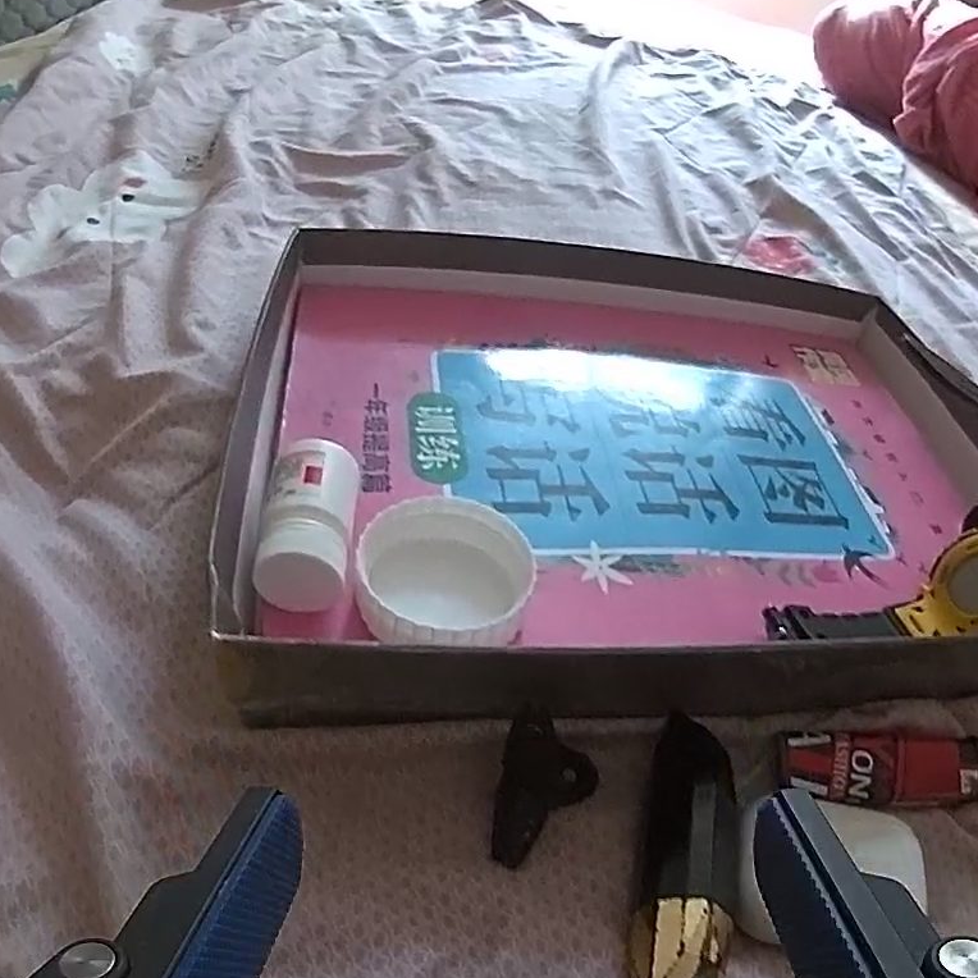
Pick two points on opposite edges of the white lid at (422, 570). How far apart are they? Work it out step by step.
Physical size ≈ 5.1 cm
Endpoints: (355, 569), (536, 573)
Apparent size = √((536 - 355)² + (573 - 569)²) = 181 px
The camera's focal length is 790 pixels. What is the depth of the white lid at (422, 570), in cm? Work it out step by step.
Distance = focal length × physical size / apparent size = 790 × 5.1 / 181 = 22.3 cm
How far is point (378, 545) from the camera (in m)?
0.217
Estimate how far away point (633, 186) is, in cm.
48.8
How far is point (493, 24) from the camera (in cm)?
74.5
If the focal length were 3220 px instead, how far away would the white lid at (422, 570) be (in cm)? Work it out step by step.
Distance = focal length × physical size / apparent size = 3220 × 5.1 / 181 = 90.7 cm
